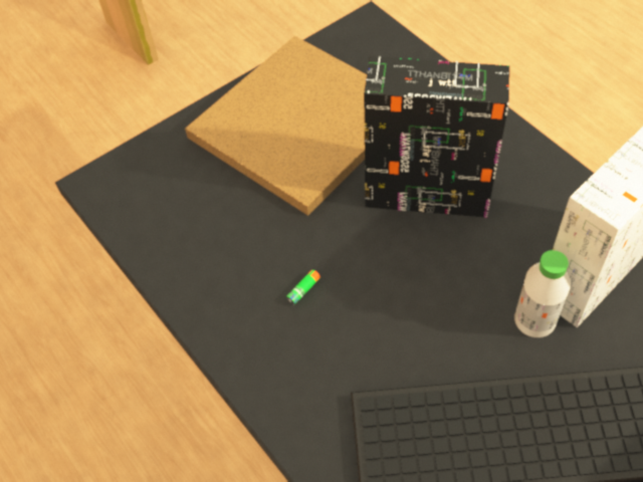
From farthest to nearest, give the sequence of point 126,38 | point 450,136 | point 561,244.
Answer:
point 126,38 → point 450,136 → point 561,244

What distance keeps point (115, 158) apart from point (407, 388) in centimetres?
54.3

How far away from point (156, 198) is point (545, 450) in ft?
1.987

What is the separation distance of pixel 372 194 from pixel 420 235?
0.084m

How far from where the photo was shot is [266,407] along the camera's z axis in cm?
96.7

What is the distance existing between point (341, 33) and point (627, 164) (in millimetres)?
585

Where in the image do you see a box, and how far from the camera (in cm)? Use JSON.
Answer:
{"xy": [433, 134], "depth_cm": 98.1}

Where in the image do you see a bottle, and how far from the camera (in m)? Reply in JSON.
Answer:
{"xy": [544, 295], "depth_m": 0.923}

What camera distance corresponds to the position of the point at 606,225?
2.759 feet

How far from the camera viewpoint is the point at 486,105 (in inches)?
36.59

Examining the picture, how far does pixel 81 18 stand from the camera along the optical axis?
2.452 metres

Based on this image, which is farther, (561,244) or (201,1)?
(201,1)

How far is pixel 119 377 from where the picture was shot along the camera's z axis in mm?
1793

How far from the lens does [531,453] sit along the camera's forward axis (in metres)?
0.902

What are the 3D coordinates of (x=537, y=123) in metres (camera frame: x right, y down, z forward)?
(0.559, -0.306, 2.138)

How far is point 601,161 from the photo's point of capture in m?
2.057

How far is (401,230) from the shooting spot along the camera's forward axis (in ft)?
3.601

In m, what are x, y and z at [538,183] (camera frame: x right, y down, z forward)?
(0.297, -0.079, 1.130)

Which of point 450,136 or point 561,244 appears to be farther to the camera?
point 450,136
